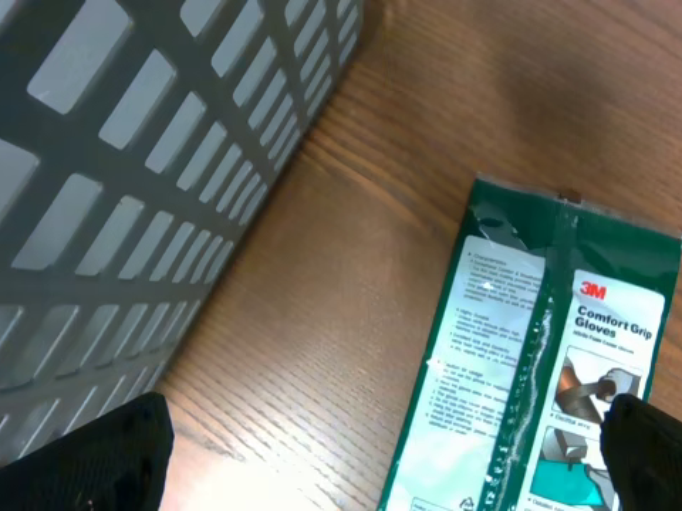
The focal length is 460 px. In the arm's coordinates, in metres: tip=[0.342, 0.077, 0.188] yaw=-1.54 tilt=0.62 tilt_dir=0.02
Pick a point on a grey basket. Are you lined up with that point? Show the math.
Grey basket: at (84, 185)
Spot straight below the gripper: (380, 360)
Offset right in the image ≈ -0.074 m
Offset up in the image ≈ 0.053 m
Image right, in the arm's axes = (cos(yaw), sin(yaw)) = (cos(-1.54), sin(-1.54)) = (0.031, -1.000)
Image up, in the arm's axes = (-sin(yaw), cos(yaw)) = (1.000, 0.031)
Move = offset right × image right + offset up × image up = -0.074 × (0.031, -1.000) + 0.053 × (1.000, 0.031) = (0.051, 0.076) m
Goal = tip + move = (0.342, 0.077) + (0.051, 0.076) = (0.393, 0.153) m
Length of the move = √(0.051² + 0.076²) = 0.092 m
Lined up (within 0.02 m)? 0.092 ≥ 0.02, so no
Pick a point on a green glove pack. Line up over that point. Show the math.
Green glove pack: at (551, 354)
Spot straight below the gripper: (380, 360)
Offset right in the image ≈ 0.101 m
Offset up in the image ≈ 0.006 m
Image right, in the arm's axes = (cos(yaw), sin(yaw)) = (cos(-1.54), sin(-1.54)) = (0.031, -1.000)
Image up, in the arm's axes = (-sin(yaw), cos(yaw)) = (1.000, 0.031)
Move = offset right × image right + offset up × image up = 0.101 × (0.031, -1.000) + 0.006 × (1.000, 0.031) = (0.009, -0.101) m
Goal = tip + move = (0.342, 0.077) + (0.009, -0.101) = (0.351, -0.024) m
Length of the move = √(0.009² + (-0.101)²) = 0.101 m
Lined up to begin with (within 0.02 m)? 0.101 ≥ 0.02, so no
